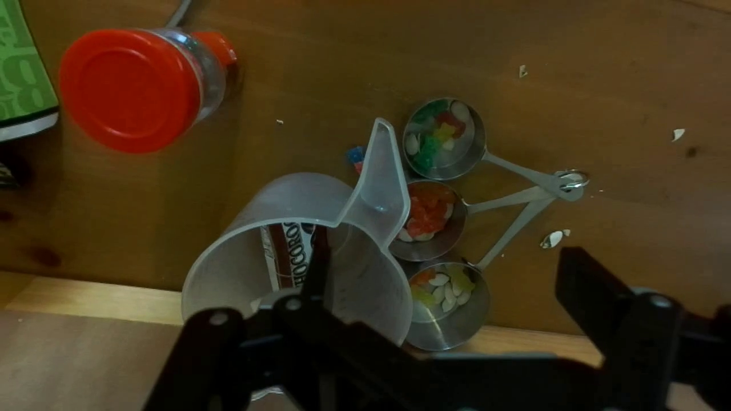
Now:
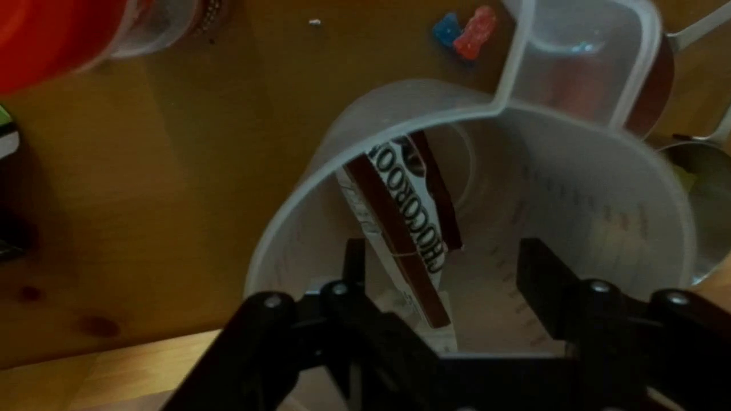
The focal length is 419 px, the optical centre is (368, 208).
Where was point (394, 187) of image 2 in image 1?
[290, 236]
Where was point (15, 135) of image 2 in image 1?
[56, 115]
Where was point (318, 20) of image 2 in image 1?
[282, 121]
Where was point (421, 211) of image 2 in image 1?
[302, 253]
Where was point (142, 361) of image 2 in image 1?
[70, 291]
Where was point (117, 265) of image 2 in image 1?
[83, 218]
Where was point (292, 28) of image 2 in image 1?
[264, 119]
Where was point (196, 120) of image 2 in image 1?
[183, 147]
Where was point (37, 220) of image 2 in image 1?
[39, 169]
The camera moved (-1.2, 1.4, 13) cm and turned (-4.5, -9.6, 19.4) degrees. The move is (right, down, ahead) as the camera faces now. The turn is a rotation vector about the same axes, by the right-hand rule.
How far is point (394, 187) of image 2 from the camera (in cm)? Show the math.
In image 1: (290, 236)
Lens distortion: small
With the camera's turn undone = (290, 236) rotated by (4.5, 9.6, -19.4) degrees = (368, 216)
Parallax in y = 216 - 187 = 29 px
Pixels from centre = 216 - 208 = 8 px
Depth = (focal length * move down - pixels from centre * move ahead) / parallax = (419 * 1.4 - 8 * 13) / 29 = (586.6 - 104) / 29 = 482.6 / 29 = 16.6 cm
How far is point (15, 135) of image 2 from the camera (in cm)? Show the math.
In image 1: (56, 115)
Lens distortion: small
With the camera's turn undone = (56, 115) rotated by (4.5, 9.6, -19.4) degrees = (134, 181)
Parallax in x = 134 - 15 = 119 px
Pixels from centre = 134 - 368 = -234 px
Depth = (focal length * move right - pixels from centre * move ahead) / parallax = (419 * (-1.2) - (-234) * 13) / 119 = (-502.8 - (-3042)) / 119 = 2539.2 / 119 = 21.3 cm
